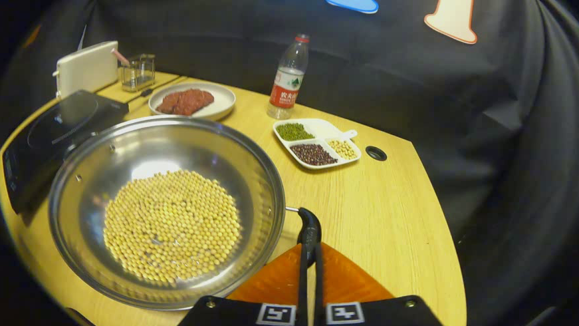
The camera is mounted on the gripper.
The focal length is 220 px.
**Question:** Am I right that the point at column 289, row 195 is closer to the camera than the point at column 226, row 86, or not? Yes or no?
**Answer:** Yes

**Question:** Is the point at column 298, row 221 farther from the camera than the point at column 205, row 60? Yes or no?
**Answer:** No

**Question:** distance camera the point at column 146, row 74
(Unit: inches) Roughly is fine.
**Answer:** Depth: 19in.

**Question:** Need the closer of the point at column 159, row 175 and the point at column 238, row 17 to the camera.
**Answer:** I'd say the point at column 159, row 175.

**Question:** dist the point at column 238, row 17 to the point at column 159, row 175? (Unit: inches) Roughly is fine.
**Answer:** Best guess: 21in.

